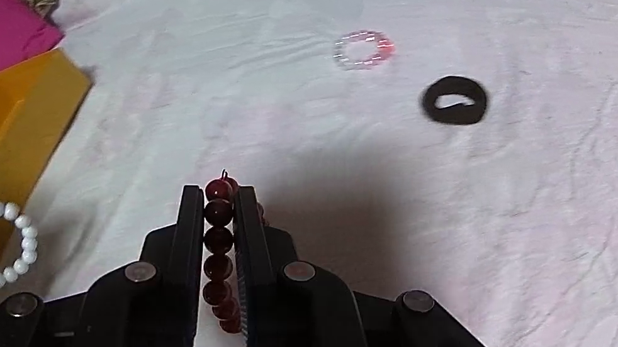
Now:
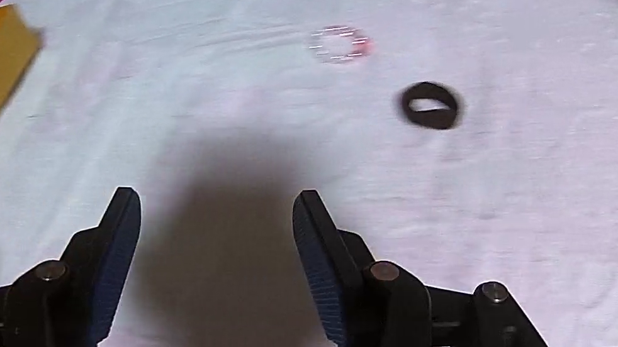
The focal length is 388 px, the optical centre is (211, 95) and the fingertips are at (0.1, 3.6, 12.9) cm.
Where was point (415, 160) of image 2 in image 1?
[438, 160]
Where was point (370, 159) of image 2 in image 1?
[391, 163]
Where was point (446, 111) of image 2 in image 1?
[471, 105]
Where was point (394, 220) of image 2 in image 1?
[414, 225]
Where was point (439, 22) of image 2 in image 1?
[463, 12]
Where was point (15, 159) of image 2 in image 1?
[67, 190]
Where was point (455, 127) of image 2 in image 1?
[480, 121]
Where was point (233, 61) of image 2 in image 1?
[261, 79]
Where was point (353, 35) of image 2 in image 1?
[376, 38]
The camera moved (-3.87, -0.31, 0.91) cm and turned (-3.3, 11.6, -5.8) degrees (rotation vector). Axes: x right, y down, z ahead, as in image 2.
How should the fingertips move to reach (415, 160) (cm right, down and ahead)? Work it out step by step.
Same point in image 1: (438, 160)
Lens distortion: large, but it mostly cancels out here
With the camera's turn undone = (438, 160) rotated by (3.3, -11.6, 5.8) degrees = (336, 149)
Shift in x = 336 − 415 = -79 px
Pixels from centre = 336 − 211 = 125 px
Depth = (focal length × move right − pixels from centre × move ahead) ÷ shift = (388 × (-3.87) − 125 × 0.91) ÷ (-79) = (-1501.56 − 113.75) ÷ (-79) = -1615.31 ÷ (-79) = 20.4 cm
Right of the camera ≈ 12.0 cm
Down from the camera ≈ 3.9 cm
From the fingertips = (right, down, depth) − fingertips = (12.0, 3.9, 20.4) − (0.1, 3.6, 12.9) = (11.9, 0.3, 7.5) cm
Between the fingers? no
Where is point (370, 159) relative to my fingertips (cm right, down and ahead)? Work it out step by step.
Same point in image 1: (391, 163)
Lens distortion: large, but it mostly cancels out here
With the camera's turn undone = (391, 163) rotated by (3.3, -11.6, 5.8) degrees = (296, 149)
Shift in x = 296 − 370 = -74 px
Pixels from centre = 296 − 211 = 85 px
Depth = (focal length × move right − pixels from centre × move ahead) ÷ shift = (388 × (-3.87) − 85 × 0.91) ÷ (-74) = (-1501.56 − 77.35) ÷ (-74) = -1578.91 ÷ (-74) = 21.3 cm
Right of the camera ≈ 9.4 cm
Down from the camera ≈ 3.8 cm
From the fingertips = (right, down, depth) − fingertips = (9.4, 3.8, 21.3) − (0.1, 3.6, 12.9) = (9.3, 0.2, 8.4) cm
Between the fingers? no
